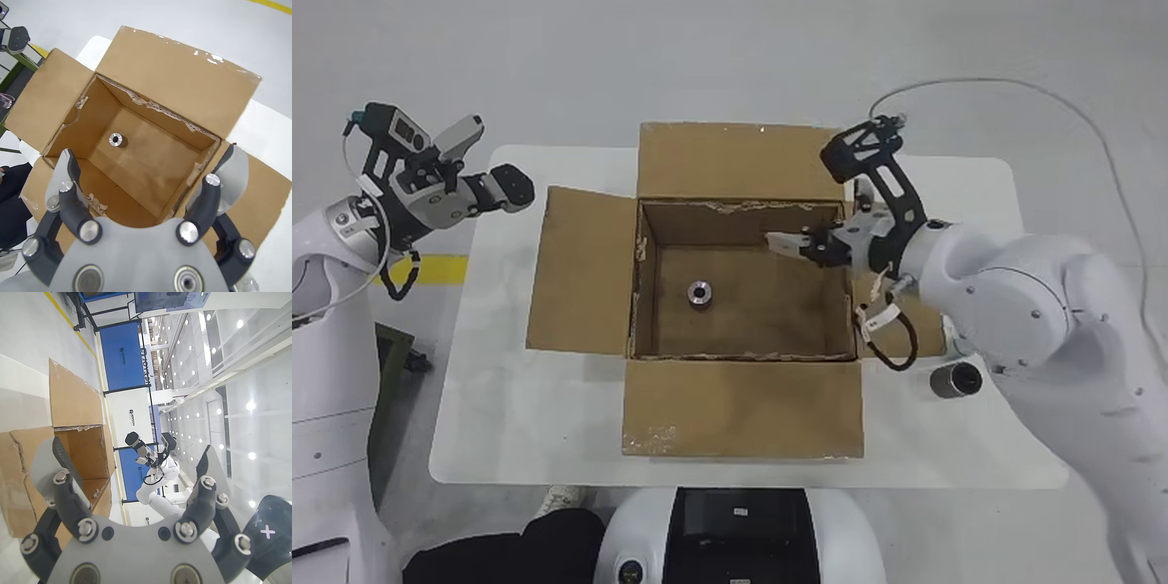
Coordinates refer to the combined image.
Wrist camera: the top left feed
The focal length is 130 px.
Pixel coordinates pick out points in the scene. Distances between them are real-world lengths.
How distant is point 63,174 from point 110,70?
0.843 feet

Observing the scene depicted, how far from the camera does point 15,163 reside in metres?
1.213

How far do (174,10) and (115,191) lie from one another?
5.662 ft

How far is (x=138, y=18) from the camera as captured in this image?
1253 mm

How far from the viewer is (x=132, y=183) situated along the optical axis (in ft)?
1.277

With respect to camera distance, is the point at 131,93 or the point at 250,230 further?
the point at 131,93

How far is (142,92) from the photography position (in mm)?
250

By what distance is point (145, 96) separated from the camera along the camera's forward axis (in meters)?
0.250

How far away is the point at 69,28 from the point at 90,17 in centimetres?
29.0

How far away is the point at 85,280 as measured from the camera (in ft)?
0.147

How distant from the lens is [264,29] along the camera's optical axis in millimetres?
960

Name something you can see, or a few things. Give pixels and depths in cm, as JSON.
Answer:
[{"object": "small metal cylinder", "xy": [116, 139], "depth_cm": 37.6}, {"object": "white counter", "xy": [285, 143], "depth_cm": 31.3}, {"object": "open cardboard box", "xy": [177, 82], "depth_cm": 23.2}]

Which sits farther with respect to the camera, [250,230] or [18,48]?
[18,48]

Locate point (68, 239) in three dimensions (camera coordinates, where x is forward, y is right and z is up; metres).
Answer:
(0.245, -0.147, -0.178)

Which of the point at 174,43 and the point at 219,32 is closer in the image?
the point at 174,43

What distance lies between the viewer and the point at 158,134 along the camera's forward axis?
390 mm

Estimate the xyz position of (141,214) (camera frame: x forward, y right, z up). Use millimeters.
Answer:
(331, -12, -170)

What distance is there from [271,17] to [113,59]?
5.498ft
